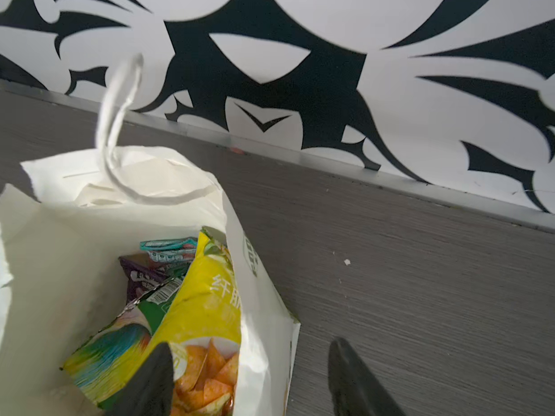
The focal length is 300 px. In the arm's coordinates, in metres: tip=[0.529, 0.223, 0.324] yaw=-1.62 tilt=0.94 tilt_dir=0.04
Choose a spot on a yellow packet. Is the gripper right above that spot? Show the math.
Yellow packet: at (208, 317)
Spot straight below the gripper: (262, 349)
Error right in the picture ≈ -0.042 m
Error up in the picture ≈ 0.018 m
Picture right, in the arm's axes = (cos(yaw), sin(yaw)) = (cos(-1.62), sin(-1.62)) = (-0.049, -0.999)
Picture up, in the arm's axes = (-sin(yaw), cos(yaw)) = (0.999, -0.049)
Move = error right × picture right + error up × picture up = -0.042 × (-0.049, -0.999) + 0.018 × (0.999, -0.049) = (0.020, 0.041) m
New position = tip + move = (0.529, 0.223) + (0.020, 0.041) = (0.549, 0.264) m
Distance to move = √(0.020² + 0.041²) = 0.046 m
Lined up (within 0.02 m)? 0.046 ≥ 0.02, so no
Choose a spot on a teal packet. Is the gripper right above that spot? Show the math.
Teal packet: at (166, 250)
Spot straight below the gripper: (262, 349)
Error right in the picture ≈ -0.106 m
Error up in the picture ≈ 0.082 m
Picture right, in the arm's axes = (cos(yaw), sin(yaw)) = (cos(-1.62), sin(-1.62)) = (-0.049, -0.999)
Picture up, in the arm's axes = (-sin(yaw), cos(yaw)) = (0.999, -0.049)
Move = error right × picture right + error up × picture up = -0.106 × (-0.049, -0.999) + 0.082 × (0.999, -0.049) = (0.087, 0.102) m
New position = tip + move = (0.529, 0.223) + (0.087, 0.102) = (0.616, 0.325) m
Distance to move = √(0.087² + 0.102²) = 0.134 m
Lined up (within 0.02 m)? 0.134 ≥ 0.02, so no
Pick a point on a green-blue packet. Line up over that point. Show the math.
Green-blue packet: at (110, 355)
Spot straight below the gripper: (262, 349)
Error right in the picture ≈ -0.128 m
Error up in the picture ≈ -0.005 m
Picture right, in the arm's axes = (cos(yaw), sin(yaw)) = (cos(-1.62), sin(-1.62)) = (-0.049, -0.999)
Picture up, in the arm's axes = (-sin(yaw), cos(yaw)) = (0.999, -0.049)
Move = error right × picture right + error up × picture up = -0.128 × (-0.049, -0.999) + (-0.005) × (0.999, -0.049) = (0.001, 0.128) m
New position = tip + move = (0.529, 0.223) + (0.001, 0.128) = (0.530, 0.351) m
Distance to move = √(0.001² + 0.128²) = 0.128 m
Lined up before the move (within 0.02 m)? 0.128 ≥ 0.02, so no
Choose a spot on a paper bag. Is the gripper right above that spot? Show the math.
Paper bag: at (49, 280)
Spot straight below the gripper: (262, 349)
Error right in the picture ≈ -0.157 m
Error up in the picture ≈ 0.041 m
Picture right, in the arm's axes = (cos(yaw), sin(yaw)) = (cos(-1.62), sin(-1.62)) = (-0.049, -0.999)
Picture up, in the arm's axes = (-sin(yaw), cos(yaw)) = (0.999, -0.049)
Move = error right × picture right + error up × picture up = -0.157 × (-0.049, -0.999) + 0.041 × (0.999, -0.049) = (0.049, 0.155) m
New position = tip + move = (0.529, 0.223) + (0.049, 0.155) = (0.578, 0.378) m
Distance to move = √(0.049² + 0.155²) = 0.163 m
Lined up (within 0.02 m)? 0.163 ≥ 0.02, so no
